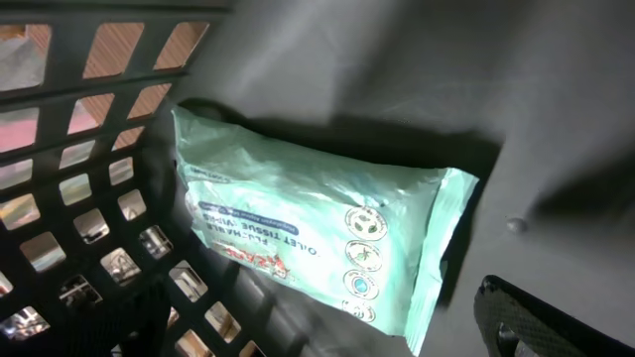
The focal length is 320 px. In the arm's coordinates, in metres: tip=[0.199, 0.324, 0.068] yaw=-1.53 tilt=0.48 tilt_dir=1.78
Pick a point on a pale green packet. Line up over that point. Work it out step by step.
Pale green packet: pixel (335, 222)
Spot straight below the gripper: (350, 241)
Error right in the image ≈ -0.006 m
Error up in the image ≈ 0.006 m
Image right, in the arm's axes = (cos(yaw), sin(yaw)) = (cos(-1.53), sin(-1.53)) = (0.041, -0.999)
Image up, in the arm's axes = (-sin(yaw), cos(yaw)) = (0.999, 0.041)
Move = error right × image right + error up × image up = -0.006 × (0.041, -0.999) + 0.006 × (0.999, 0.041) = (0.006, 0.006) m
Goal = tip + move = (0.199, 0.324) + (0.006, 0.006) = (0.205, 0.330) m
Distance to move = √(0.006² + 0.006²) = 0.008 m
Already lined up (within 0.02 m)? 0.008 < 0.02, so yes
